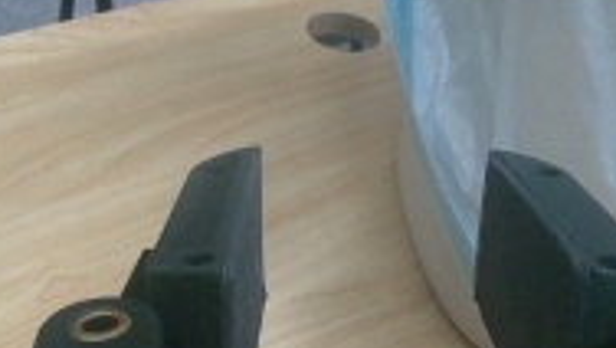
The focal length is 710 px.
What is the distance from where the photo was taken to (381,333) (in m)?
0.296

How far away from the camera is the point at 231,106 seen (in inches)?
15.62

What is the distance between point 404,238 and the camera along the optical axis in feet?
1.115

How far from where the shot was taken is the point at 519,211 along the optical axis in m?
0.094

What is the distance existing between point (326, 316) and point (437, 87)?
11.0cm

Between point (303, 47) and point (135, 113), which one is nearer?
point (135, 113)

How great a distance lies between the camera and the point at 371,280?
12.46 inches

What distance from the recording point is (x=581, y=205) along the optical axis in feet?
0.296

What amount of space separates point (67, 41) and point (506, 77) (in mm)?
301

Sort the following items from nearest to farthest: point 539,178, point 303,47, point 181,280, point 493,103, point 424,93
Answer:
point 181,280
point 539,178
point 493,103
point 424,93
point 303,47

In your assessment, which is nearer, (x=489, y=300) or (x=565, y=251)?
(x=565, y=251)

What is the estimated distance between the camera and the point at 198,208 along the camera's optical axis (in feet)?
0.296

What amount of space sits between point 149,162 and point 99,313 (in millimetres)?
289

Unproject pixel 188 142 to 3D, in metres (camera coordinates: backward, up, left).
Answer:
(-0.370, 0.016, 0.062)

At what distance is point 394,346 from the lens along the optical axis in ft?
0.960

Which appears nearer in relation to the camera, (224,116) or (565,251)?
(565,251)

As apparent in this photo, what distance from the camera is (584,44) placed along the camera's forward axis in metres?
0.177

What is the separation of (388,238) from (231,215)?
256 millimetres

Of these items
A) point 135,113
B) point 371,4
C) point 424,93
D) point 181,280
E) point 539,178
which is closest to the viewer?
point 181,280

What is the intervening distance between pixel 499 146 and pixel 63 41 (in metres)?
0.301

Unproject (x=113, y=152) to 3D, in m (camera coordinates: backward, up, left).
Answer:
(-0.357, 0.011, 0.098)

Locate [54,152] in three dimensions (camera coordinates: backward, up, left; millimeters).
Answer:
(-351, 10, 125)

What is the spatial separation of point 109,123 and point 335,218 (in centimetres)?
13.0
